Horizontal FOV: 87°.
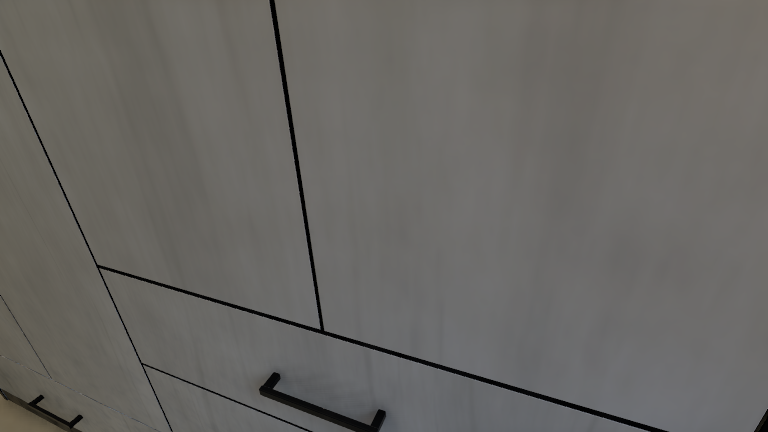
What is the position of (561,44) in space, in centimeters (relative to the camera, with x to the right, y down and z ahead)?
(11.2, -10.8, 25.8)

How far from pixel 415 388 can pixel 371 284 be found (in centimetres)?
14.3

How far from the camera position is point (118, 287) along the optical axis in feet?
2.104

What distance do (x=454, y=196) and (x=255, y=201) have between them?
21.7 cm

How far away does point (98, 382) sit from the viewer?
0.871 metres

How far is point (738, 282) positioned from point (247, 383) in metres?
0.597

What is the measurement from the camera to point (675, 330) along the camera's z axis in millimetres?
313

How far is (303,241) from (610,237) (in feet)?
0.930

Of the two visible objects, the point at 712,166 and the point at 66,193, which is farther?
the point at 66,193

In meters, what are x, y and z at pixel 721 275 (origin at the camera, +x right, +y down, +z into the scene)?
(0.233, 0.041, 0.282)

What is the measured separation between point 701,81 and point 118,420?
1184 millimetres

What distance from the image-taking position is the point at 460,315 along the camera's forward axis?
39.1 cm

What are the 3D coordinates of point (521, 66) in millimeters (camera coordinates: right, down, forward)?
(92, -100, 273)

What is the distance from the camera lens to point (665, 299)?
12.00 inches

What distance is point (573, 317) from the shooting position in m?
0.343

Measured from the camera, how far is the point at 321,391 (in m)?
0.545

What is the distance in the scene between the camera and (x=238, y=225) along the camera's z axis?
1.510 feet

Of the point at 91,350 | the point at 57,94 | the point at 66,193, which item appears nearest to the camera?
the point at 57,94

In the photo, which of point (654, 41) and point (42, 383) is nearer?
point (654, 41)

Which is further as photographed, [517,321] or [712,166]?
[517,321]

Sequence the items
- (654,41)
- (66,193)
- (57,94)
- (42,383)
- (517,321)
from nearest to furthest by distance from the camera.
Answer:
1. (654,41)
2. (517,321)
3. (57,94)
4. (66,193)
5. (42,383)

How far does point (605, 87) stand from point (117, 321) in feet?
2.579

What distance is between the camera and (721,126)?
0.244 meters
